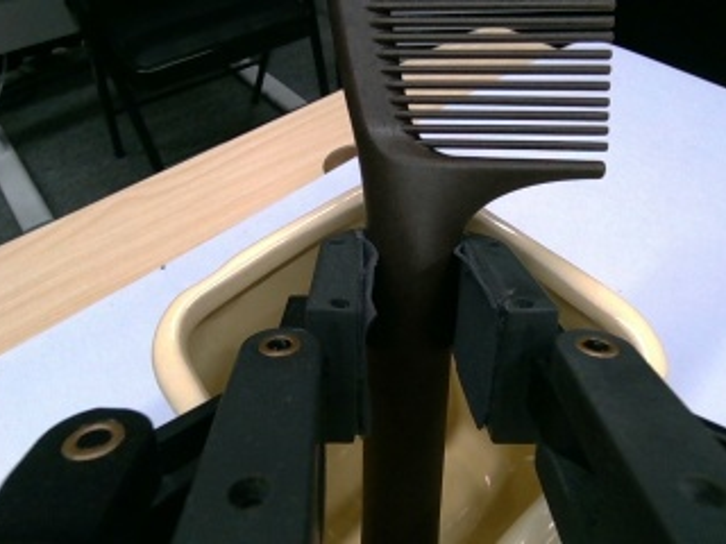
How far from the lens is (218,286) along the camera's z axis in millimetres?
106

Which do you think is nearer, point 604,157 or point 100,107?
point 604,157

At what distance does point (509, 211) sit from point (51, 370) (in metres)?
0.239

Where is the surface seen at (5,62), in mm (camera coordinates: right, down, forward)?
(-980, -576, 1370)

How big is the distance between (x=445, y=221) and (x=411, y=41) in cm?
3.9

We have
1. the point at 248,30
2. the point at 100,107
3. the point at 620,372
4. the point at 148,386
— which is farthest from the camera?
the point at 100,107

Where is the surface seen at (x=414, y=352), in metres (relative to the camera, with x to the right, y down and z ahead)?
(0.011, 0.017, 0.102)

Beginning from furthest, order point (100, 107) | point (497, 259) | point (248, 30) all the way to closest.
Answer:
point (100, 107) > point (248, 30) > point (497, 259)

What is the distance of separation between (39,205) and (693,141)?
52.37 inches

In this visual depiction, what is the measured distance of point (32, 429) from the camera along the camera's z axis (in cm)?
19.8

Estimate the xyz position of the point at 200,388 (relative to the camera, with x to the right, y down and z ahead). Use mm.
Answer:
(-30, 22, 92)

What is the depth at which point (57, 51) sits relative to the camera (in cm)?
160.2

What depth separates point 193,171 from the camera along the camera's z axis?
0.333m

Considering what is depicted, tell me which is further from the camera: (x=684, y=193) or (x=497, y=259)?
(x=684, y=193)

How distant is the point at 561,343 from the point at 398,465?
52 mm

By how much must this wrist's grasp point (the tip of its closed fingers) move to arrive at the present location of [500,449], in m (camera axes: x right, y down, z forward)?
(0.037, 0.063, 0.066)

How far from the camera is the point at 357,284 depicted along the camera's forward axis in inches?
3.37

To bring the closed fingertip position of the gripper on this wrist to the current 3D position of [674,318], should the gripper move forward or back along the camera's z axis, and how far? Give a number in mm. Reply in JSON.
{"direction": "forward", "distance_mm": 119}

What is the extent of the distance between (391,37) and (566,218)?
203 mm

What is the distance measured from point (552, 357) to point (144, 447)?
0.058 meters

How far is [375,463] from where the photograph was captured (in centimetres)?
11.0

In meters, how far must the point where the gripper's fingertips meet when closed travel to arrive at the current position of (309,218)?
0.030

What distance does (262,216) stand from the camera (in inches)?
10.79

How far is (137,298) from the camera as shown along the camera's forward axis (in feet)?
0.792

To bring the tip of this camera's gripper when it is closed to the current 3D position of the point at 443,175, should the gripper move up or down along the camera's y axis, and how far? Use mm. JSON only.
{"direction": "up", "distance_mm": 21}

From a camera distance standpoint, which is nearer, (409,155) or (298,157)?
(409,155)

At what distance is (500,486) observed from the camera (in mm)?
174
